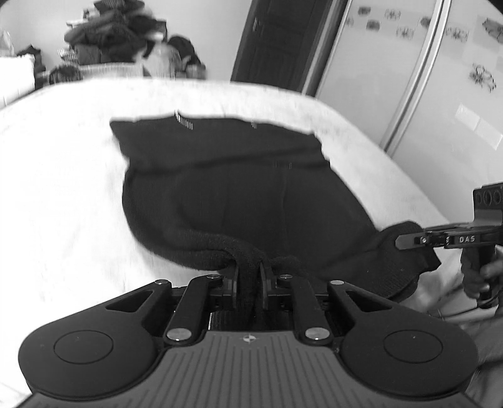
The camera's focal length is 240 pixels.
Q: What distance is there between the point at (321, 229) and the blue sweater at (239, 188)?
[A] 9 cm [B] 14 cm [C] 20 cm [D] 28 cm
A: B
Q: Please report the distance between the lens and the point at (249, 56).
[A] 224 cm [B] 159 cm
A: A
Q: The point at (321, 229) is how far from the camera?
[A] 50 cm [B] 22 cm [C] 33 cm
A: C
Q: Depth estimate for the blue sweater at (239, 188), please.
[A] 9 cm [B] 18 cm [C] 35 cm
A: C
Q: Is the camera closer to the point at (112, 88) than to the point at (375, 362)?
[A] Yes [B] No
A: B
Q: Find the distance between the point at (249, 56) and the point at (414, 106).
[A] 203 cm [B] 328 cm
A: A
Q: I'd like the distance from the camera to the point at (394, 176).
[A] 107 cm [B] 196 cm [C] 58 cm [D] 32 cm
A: C
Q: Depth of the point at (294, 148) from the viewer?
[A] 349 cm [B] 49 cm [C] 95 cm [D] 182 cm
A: B
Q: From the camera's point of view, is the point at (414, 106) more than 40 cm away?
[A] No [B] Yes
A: B
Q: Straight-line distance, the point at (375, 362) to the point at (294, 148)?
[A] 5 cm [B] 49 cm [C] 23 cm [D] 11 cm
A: B
